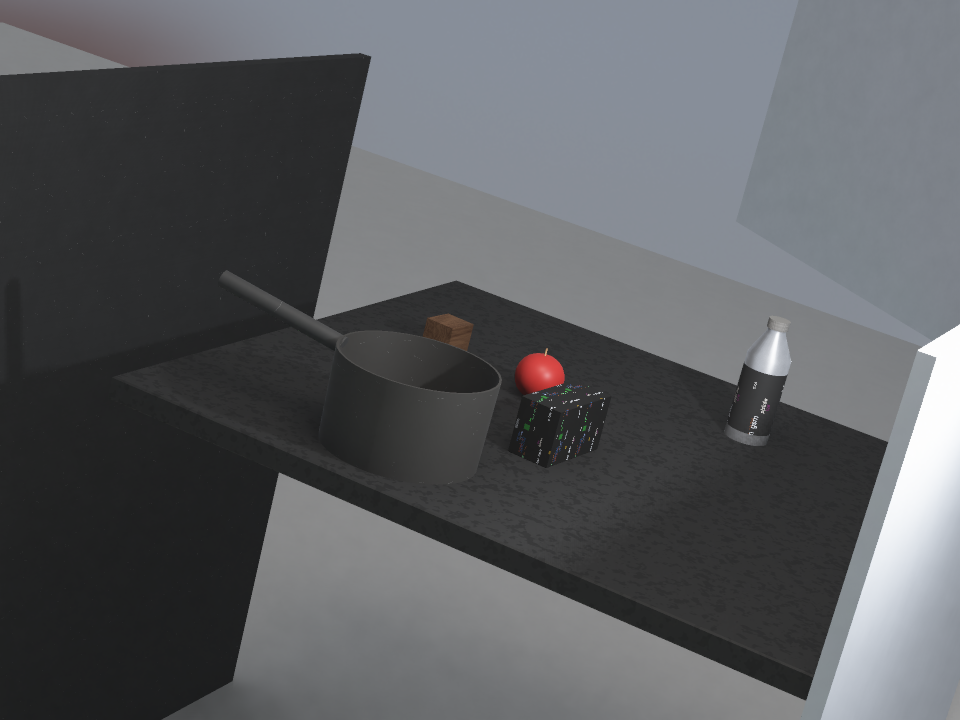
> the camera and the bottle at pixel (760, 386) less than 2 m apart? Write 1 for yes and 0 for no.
0
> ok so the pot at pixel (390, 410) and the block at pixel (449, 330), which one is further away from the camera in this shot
the block
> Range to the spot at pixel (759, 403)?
2.74 m
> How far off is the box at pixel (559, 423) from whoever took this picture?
2.46 m
